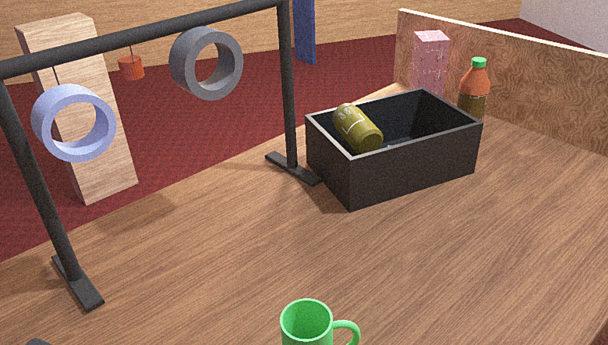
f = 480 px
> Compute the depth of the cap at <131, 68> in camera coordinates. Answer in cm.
71.7 centimeters
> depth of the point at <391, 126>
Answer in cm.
111.4 centimeters
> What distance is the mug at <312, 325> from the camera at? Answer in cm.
65.7 centimeters
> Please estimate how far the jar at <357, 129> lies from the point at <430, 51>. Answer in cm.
31.8 centimeters
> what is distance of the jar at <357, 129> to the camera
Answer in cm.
92.7 centimeters
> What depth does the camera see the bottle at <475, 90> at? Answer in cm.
107.9 centimeters
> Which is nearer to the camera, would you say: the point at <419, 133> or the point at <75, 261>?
The point at <75, 261>
